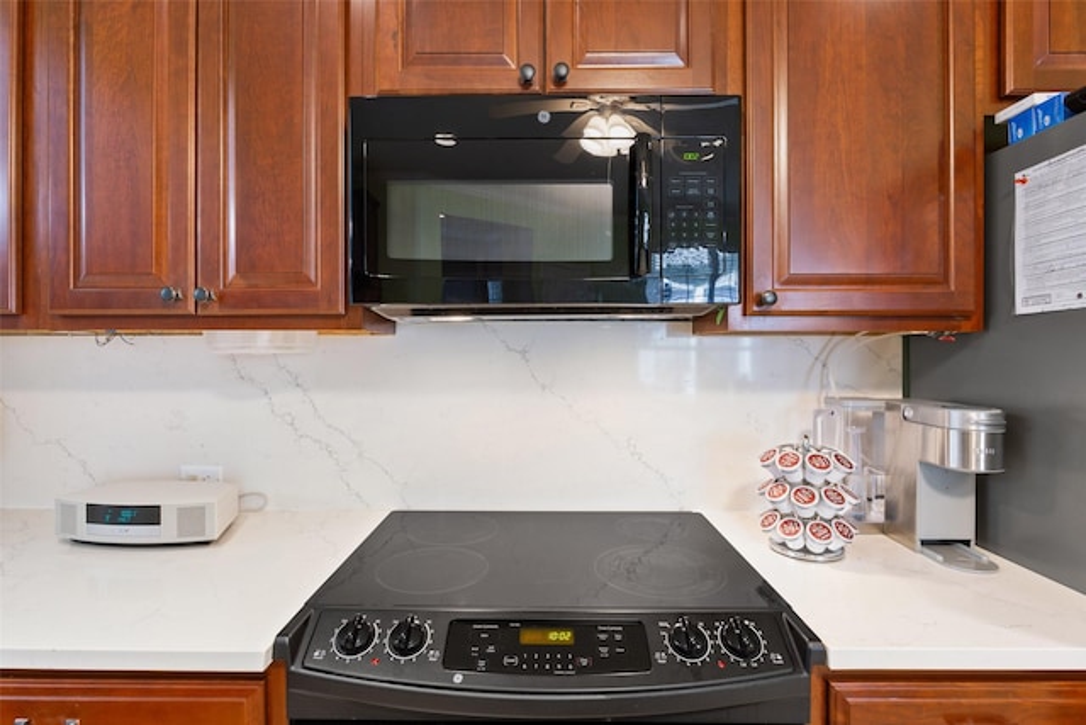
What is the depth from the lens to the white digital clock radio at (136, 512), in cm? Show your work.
Edge pixels: (55, 511), (239, 511)
True size across the line of sight ≈ 40.2 cm
Apparent size = 239 - 55 = 184 px
Focal length ≈ 550 px
Depth = focal length * true size / apparent size = 550 * 40.2 / 184 = 120.2 cm
